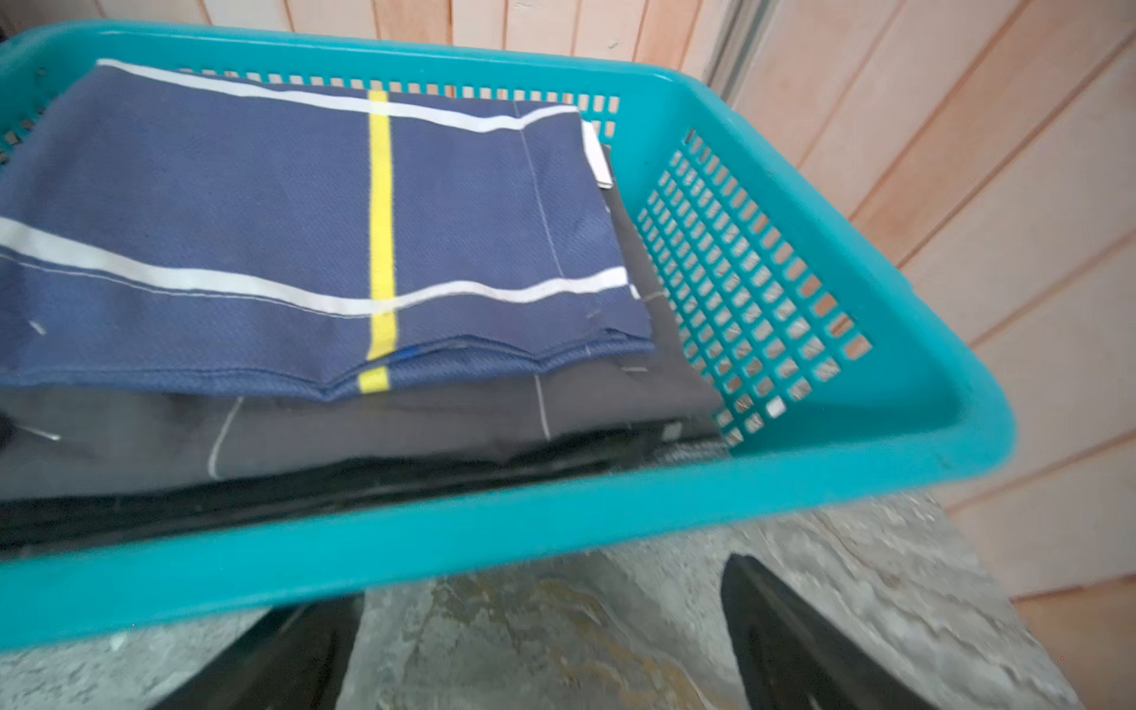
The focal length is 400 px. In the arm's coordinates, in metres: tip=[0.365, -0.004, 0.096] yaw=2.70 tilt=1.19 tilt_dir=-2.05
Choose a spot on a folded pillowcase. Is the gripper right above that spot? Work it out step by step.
Folded pillowcase: pixel (319, 233)
Going straight down, the gripper lands at: (554, 579)
Gap right in the picture ≈ -0.096 m
Gap up in the picture ≈ 0.113 m
Picture right, in the arm's axes = (cos(yaw), sin(yaw)) = (cos(2.70), sin(2.70)) = (-0.904, 0.427)
Picture up, in the arm's axes = (-sin(yaw), cos(yaw)) = (-0.427, -0.904)
Move = gap right * picture right + gap up * picture up = -0.096 * (-0.904, 0.427) + 0.113 * (-0.427, -0.904) = (0.039, -0.143) m
Target = tip + move = (0.365, -0.004) + (0.039, -0.143) = (0.404, -0.147) m
Distance to move = sqrt(0.039^2 + (-0.143)^2) = 0.148 m
Lined up (within 0.02 m)? 0.148 >= 0.02, so no
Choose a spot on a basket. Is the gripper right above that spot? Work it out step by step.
Basket: pixel (492, 528)
Going straight down, the gripper lands at: (554, 579)
Gap right in the picture ≈ -0.015 m
Gap up in the picture ≈ 0.003 m
Picture right, in the arm's axes = (cos(yaw), sin(yaw)) = (cos(2.70), sin(2.70)) = (-0.904, 0.427)
Picture up, in the arm's axes = (-sin(yaw), cos(yaw)) = (-0.427, -0.904)
Move = gap right * picture right + gap up * picture up = -0.015 * (-0.904, 0.427) + 0.003 * (-0.427, -0.904) = (0.012, -0.009) m
Target = tip + move = (0.365, -0.004) + (0.012, -0.009) = (0.377, -0.013) m
Distance to move = sqrt(0.012^2 + (-0.009)^2) = 0.015 m
Lined up (within 0.02 m)? 0.015 < 0.02, so yes
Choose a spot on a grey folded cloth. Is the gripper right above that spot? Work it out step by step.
Grey folded cloth: pixel (429, 424)
Going straight down, the gripper lands at: (554, 579)
Gap right in the picture ≈ -0.041 m
Gap up in the picture ≈ 0.048 m
Picture right, in the arm's axes = (cos(yaw), sin(yaw)) = (cos(2.70), sin(2.70)) = (-0.904, 0.427)
Picture up, in the arm's axes = (-sin(yaw), cos(yaw)) = (-0.427, -0.904)
Move = gap right * picture right + gap up * picture up = -0.041 * (-0.904, 0.427) + 0.048 * (-0.427, -0.904) = (0.017, -0.061) m
Target = tip + move = (0.365, -0.004) + (0.017, -0.061) = (0.382, -0.065) m
Distance to move = sqrt(0.017^2 + (-0.061)^2) = 0.063 m
Lined up (within 0.02 m)? 0.063 >= 0.02, so no
